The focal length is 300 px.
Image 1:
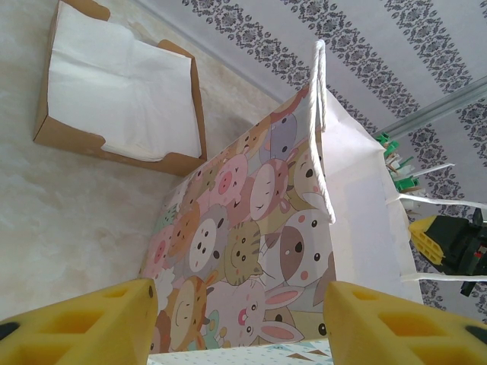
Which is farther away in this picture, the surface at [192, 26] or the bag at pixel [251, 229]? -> surface at [192, 26]
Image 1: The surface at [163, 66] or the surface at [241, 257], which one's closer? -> surface at [241, 257]
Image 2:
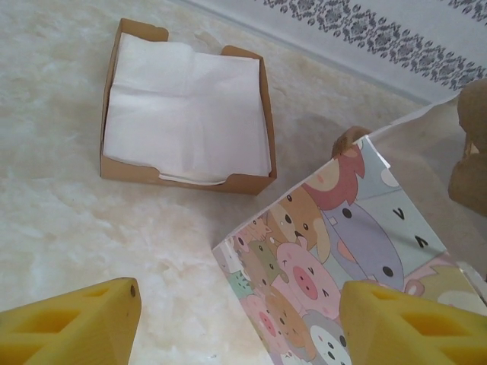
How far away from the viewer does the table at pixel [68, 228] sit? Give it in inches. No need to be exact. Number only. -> 13
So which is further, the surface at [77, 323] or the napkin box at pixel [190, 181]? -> napkin box at pixel [190, 181]
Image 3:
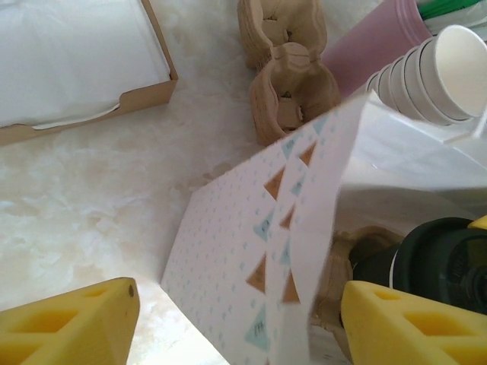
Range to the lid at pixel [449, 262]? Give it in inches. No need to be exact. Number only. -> 6
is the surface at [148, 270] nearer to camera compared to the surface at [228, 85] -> yes
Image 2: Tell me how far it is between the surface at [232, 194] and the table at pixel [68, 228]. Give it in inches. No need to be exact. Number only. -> 8
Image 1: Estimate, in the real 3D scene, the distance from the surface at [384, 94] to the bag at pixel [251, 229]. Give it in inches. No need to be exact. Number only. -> 31
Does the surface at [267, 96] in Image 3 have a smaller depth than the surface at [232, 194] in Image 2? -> yes
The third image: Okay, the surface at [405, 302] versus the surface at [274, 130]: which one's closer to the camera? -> surface at [405, 302]
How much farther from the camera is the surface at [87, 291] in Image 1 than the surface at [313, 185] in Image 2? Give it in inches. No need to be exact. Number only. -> 5
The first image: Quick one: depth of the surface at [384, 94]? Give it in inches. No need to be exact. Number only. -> 33
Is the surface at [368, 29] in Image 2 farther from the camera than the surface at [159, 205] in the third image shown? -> yes
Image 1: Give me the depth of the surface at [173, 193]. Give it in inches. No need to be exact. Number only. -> 16
